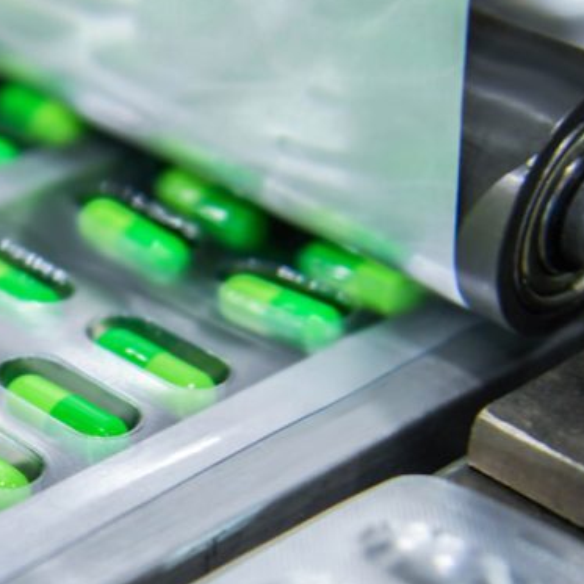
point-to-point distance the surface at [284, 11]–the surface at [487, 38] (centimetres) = 2.6
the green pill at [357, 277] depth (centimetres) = 38.6
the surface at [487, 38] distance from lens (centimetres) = 36.2
